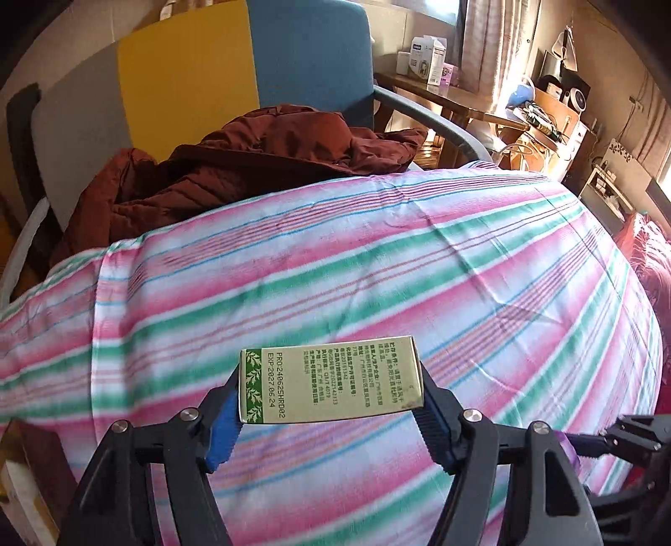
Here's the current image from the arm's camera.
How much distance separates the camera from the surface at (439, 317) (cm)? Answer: 19 cm
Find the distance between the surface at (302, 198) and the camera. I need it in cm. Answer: 26 cm
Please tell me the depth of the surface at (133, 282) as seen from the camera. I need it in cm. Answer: 20 cm
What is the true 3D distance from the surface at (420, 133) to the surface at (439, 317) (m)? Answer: 0.44 m
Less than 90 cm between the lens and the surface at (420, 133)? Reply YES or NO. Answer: YES
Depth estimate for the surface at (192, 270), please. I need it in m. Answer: 0.20 m
